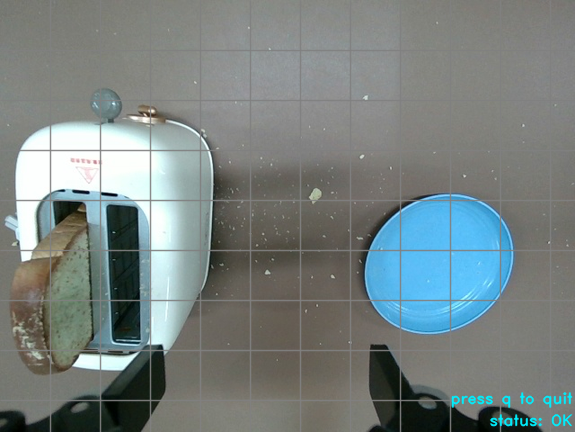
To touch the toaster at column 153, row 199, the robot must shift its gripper 9.8 cm left, 6.8 cm up and 11.6 cm forward.
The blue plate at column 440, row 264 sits 37.7 cm from the gripper's fingertips.
